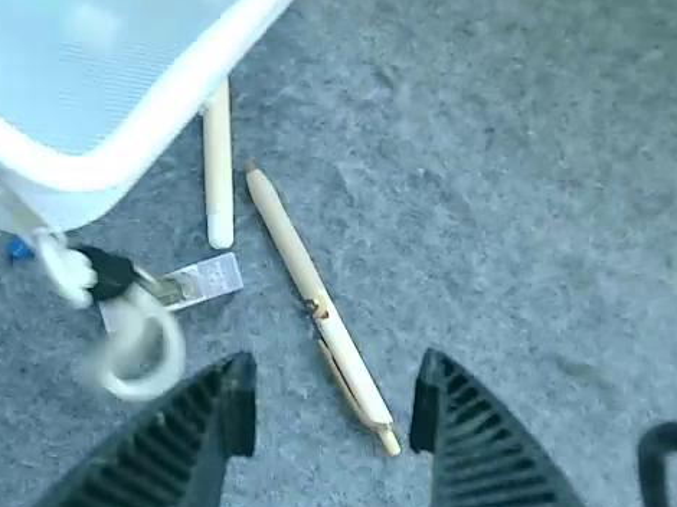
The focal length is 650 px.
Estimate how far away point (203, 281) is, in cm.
27.3
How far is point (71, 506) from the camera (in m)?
0.086
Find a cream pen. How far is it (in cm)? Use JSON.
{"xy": [311, 300], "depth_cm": 28.2}
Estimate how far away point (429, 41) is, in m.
0.316
